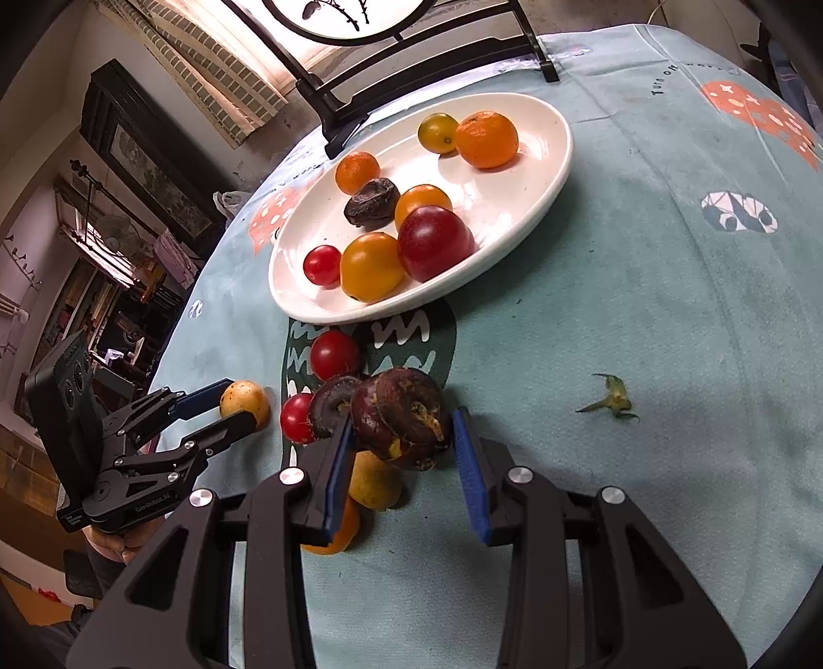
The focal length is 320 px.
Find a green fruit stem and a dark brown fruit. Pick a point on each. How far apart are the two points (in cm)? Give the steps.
Green fruit stem: at (610, 399), depth ≈ 10.2 cm
Dark brown fruit: at (404, 425), depth ≈ 10.7 cm
Difference in the image plane ≈ 7.9 cm
Depth difference = 10.7 - 10.2 = 0.5 cm
Distance = sqrt(difference in the image plane^2 + depth difference^2) = sqrt(7.9^2 + 0.5^2) = 7.9 cm
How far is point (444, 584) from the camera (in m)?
0.10
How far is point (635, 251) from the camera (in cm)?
12.1
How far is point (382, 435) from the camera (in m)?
0.10
